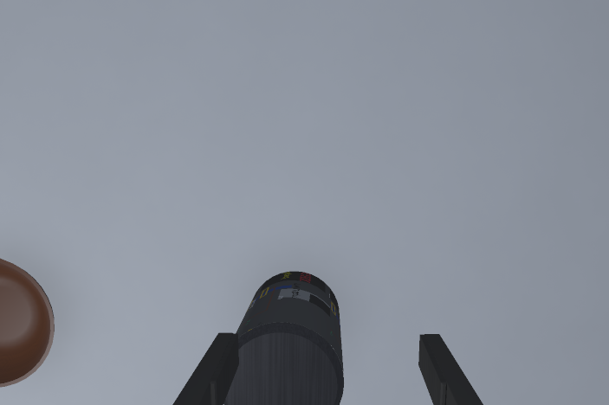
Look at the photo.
The horizontal offset in the image from the tool tip to the can is 0.023 metres left.
The photo places the can at a depth of 0.241 metres.
Relative to where the gripper currently aims, the spot at (24, 31) lies 0.236 metres left and 0.150 metres up.
Aligning the TCP with the bowl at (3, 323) requires a shift to the left.
To be in line with the spot at (414, 189), the fingertips should slide 0.069 metres right.
